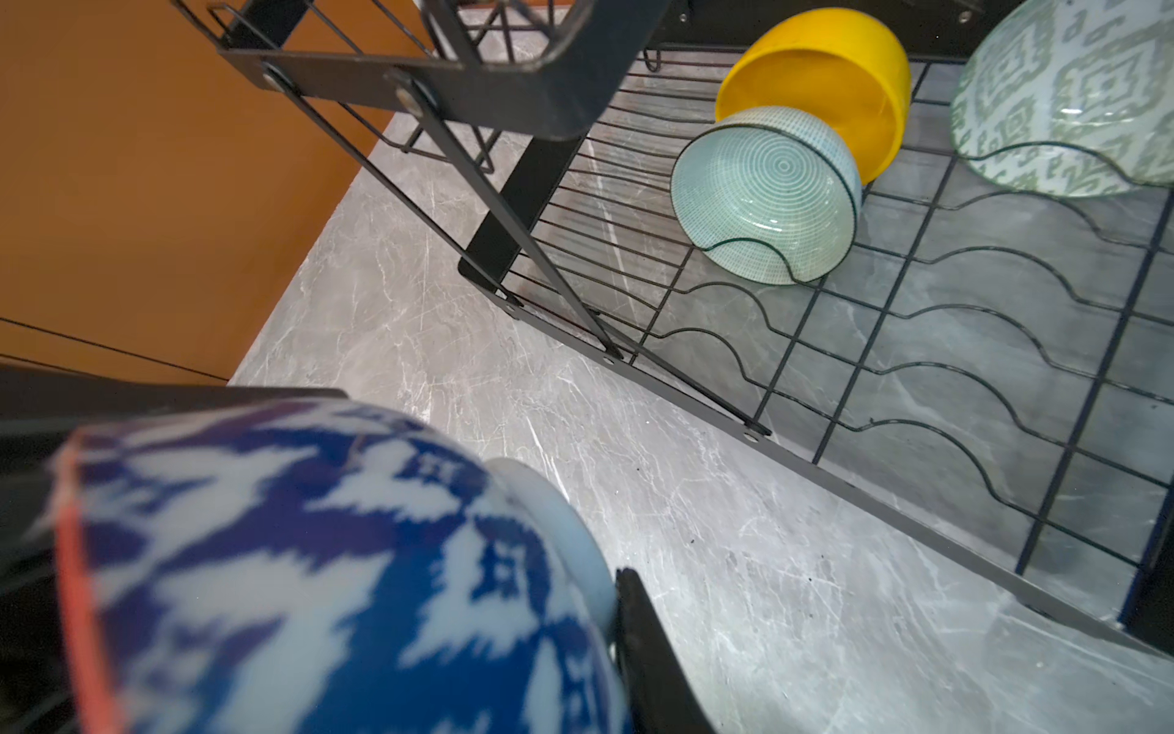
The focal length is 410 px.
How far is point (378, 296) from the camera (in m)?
0.481
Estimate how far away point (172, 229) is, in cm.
49.6
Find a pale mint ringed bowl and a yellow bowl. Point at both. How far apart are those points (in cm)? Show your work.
Pale mint ringed bowl: pixel (764, 187), depth ≈ 28.4 cm
Yellow bowl: pixel (792, 70), depth ≈ 26.0 cm
Offset across the image ≈ 6.1 cm
Depth offset = 28.4 - 26.0 = 2.4 cm
Distance = √(offset across the image² + depth offset²) = √(6.1² + 2.4²) = 6.6 cm
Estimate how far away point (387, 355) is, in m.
0.443
